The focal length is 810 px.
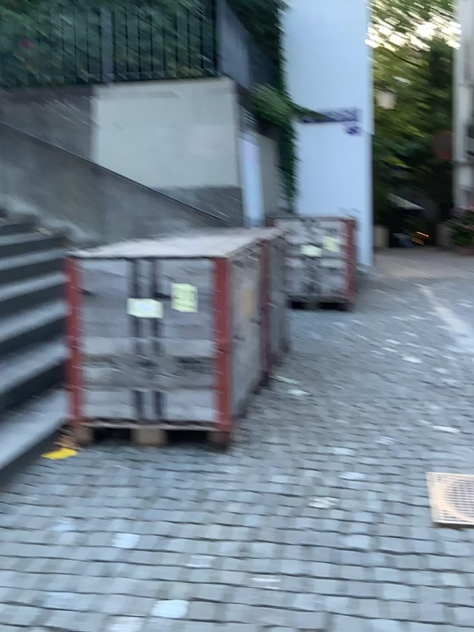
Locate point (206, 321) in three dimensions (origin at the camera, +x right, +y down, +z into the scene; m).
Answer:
(-0.15, 0.02, 3.82)

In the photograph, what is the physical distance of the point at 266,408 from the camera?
14.8 feet

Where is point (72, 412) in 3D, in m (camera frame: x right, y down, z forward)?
(-0.81, 0.47, 3.99)

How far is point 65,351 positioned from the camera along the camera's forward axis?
396cm

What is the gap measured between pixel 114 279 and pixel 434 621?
2109mm

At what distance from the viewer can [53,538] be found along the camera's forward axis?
9.64 ft

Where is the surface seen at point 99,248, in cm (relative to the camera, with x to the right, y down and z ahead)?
(-68, -33, 395)

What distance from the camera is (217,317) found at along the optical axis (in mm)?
3815

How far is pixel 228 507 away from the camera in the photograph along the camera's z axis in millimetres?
3215

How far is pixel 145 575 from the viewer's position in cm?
268

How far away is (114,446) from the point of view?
394 cm

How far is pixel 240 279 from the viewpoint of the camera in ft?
13.3

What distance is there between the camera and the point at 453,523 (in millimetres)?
3072

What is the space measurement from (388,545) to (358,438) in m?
1.12
